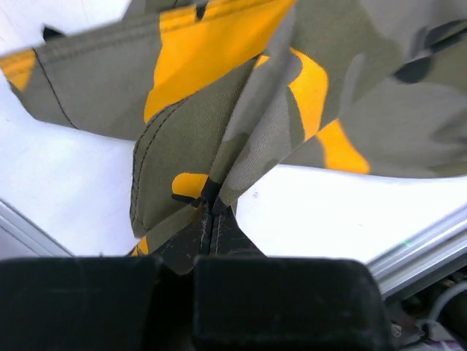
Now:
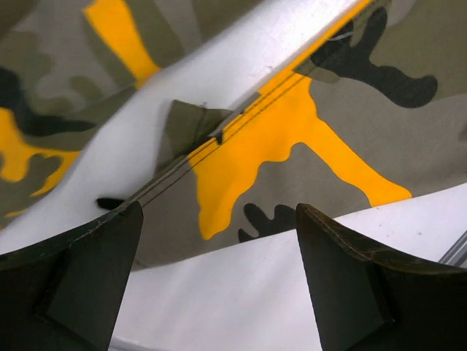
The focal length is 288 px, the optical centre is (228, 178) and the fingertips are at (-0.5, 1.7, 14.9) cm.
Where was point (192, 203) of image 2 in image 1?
[147, 75]
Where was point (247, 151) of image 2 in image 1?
[226, 45]
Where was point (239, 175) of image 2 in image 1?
[206, 66]
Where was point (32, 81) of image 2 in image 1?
out of view
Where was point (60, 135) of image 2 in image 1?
out of view
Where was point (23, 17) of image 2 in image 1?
out of view
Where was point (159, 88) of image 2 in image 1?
out of view
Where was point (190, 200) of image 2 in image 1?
[146, 71]
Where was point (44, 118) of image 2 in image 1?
out of view
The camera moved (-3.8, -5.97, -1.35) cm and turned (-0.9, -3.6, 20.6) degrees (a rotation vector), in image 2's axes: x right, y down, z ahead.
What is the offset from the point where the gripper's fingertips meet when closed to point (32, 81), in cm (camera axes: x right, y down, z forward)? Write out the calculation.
In image 1: out of view, so can't triangulate
Depth by eye ≈ 16.3 cm
Right of the camera ≈ -11.3 cm
Down from the camera ≈ -5.6 cm
From the fingertips = (right, down, depth) − fingertips = (-11.3, -5.6, 16.3) − (-0.5, 1.7, 14.9) = (-10.8, -7.3, 1.4) cm
If I closed now, would that point be between the fingertips? no
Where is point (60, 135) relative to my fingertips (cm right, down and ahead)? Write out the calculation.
In image 1: out of view, so can't triangulate
Depth by eye ≈ 18.0 cm
Right of the camera = (x − centre x) × depth / focal length = (60 − 228) × 18.0 / 288 = -10.5 cm
Down from the camera = (y − centre y) × depth / focal length = (135 − 178) × 18.0 / 288 = -2.7 cm
From the fingertips = (right, down, depth) − fingertips = (-10.5, -2.7, 18.0) − (-0.5, 1.7, 14.9) = (-10.0, -4.4, 3.1) cm
If I closed now, would that point be between the fingertips? no
